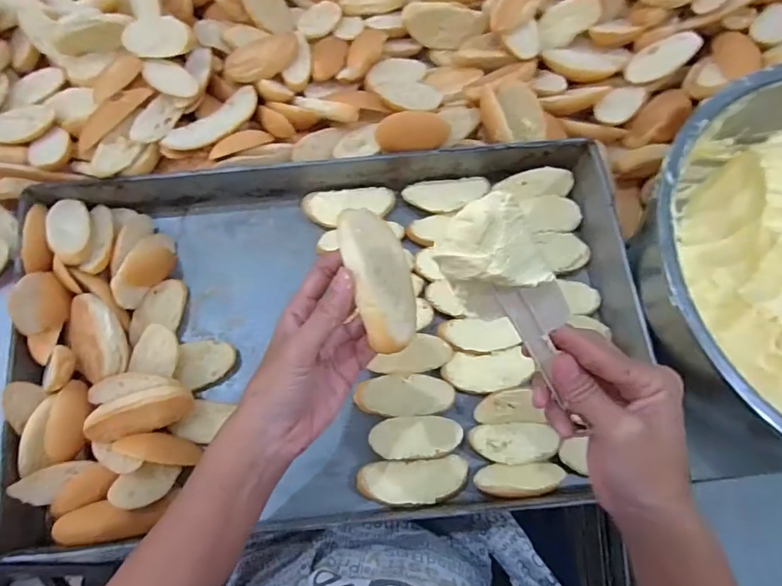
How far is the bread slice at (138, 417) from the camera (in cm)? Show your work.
Endpoints: (83, 430), (193, 398)
Real size ≈ 10.7 cm
Size in pixels = sqrt((193 - 83)^2 + (430 - 398)^2) = 115 px
Focal length ≈ 470 px
Depth = focal length * real size / size in pixels = 470 * 10.7 / 115 = 43.7 cm
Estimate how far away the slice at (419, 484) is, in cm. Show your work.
Endpoints: (356, 488), (468, 478)
Real size ≈ 10.9 cm
Size in pixels = sqrt((468 - 356)^2 + (488 - 478)^2) = 112 px
Depth = focal length * real size / size in pixels = 470 * 10.9 / 112 = 45.7 cm
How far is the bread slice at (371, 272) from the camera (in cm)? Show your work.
Endpoints: (358, 209), (401, 350)
Real size ≈ 9.4 cm
Size in pixels = sqrt((401 - 358)^2 + (350 - 209)^2) = 147 px
Depth = focal length * real size / size in pixels = 470 * 9.4 / 147 = 30.1 cm
